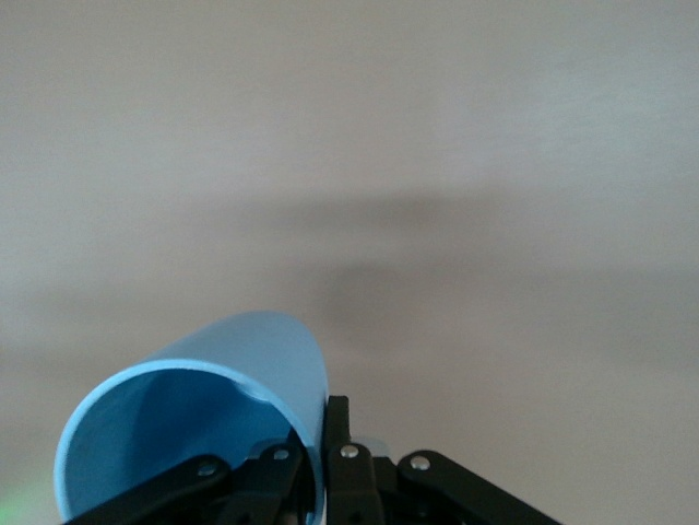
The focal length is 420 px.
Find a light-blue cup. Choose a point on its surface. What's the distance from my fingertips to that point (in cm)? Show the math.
Where the fingertips would meet: at (324, 418), depth ≈ 16.4 cm
Light-blue cup: at (178, 416), depth ≈ 18.5 cm
Ahead = object depth − fingertip depth = 18.5 − 16.4 = 2.1 cm
Right of the fingertips ≈ -6.6 cm
Down from the fingertips ≈ 0.7 cm
Straight-line distance = √(ahead² + right² + down²) = √(2.1² + (-6.6)² + 0.7²) = 7.0 cm
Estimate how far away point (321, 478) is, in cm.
12.4
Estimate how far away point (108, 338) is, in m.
0.53
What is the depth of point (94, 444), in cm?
14.2
